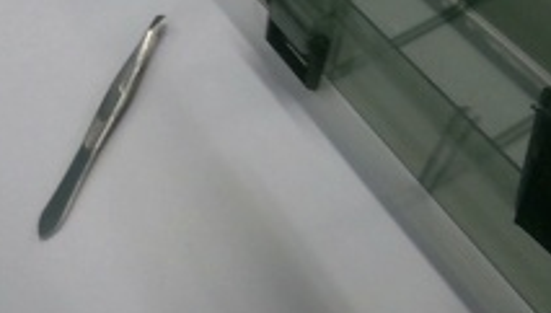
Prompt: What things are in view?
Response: Metal tweezers, a smoky see-through box with black clips

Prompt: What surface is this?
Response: A plain white surface

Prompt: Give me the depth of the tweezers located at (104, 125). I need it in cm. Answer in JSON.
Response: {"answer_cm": 18.0}

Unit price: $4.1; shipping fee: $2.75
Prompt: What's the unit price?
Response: The unit price is $4.1.

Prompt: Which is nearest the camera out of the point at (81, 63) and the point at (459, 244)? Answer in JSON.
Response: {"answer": "point at (459, 244)"}

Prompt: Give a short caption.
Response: Metal tweezers lie beside a smoky transparent box with black clips.

